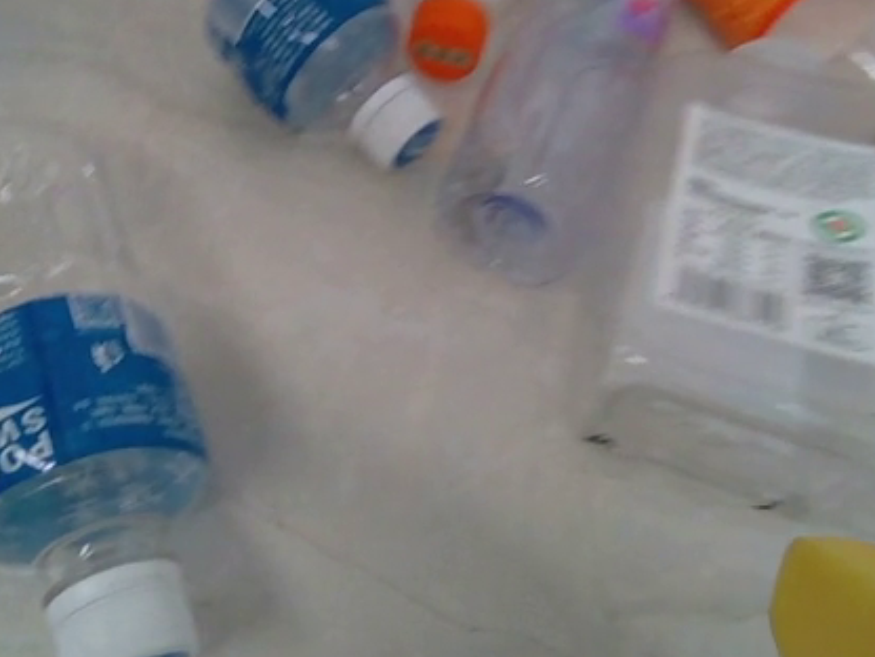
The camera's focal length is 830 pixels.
Input: To tap the bottle at pixel (72, 449) on the edge nearest to the gripper, which edge should the gripper aim for, left or right as seen by the camera?
Output: right
Input: If I poke the bottle at pixel (72, 449) on its left side, will it slide toward the centre of the photo?
Output: yes
